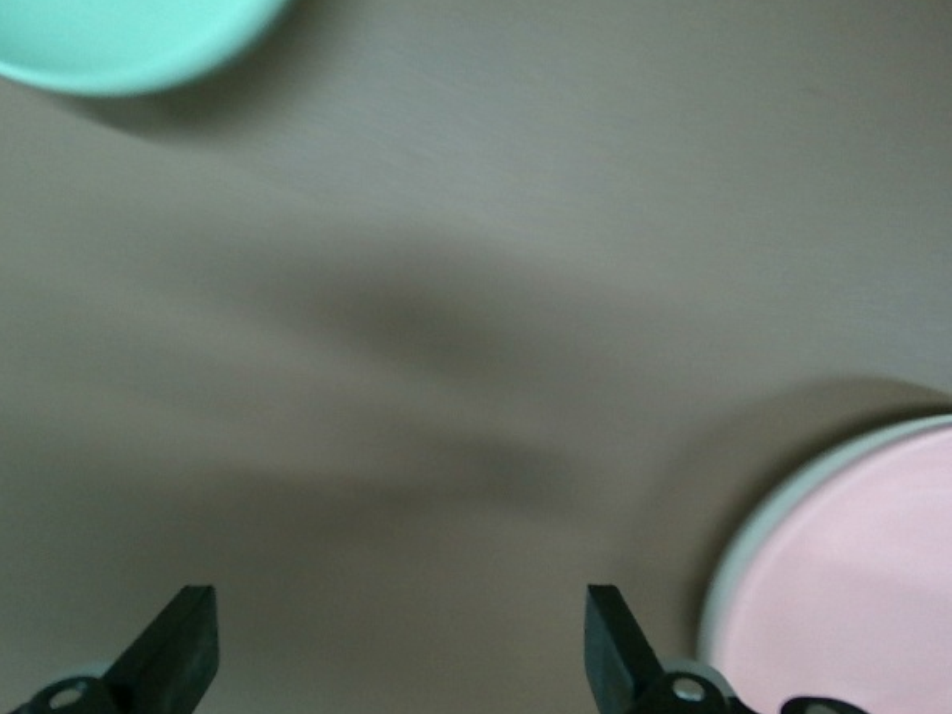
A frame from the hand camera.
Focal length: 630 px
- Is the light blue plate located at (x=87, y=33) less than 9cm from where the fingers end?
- no
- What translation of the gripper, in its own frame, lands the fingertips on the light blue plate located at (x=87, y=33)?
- 10.4cm left, 16.5cm up and 5.0cm forward
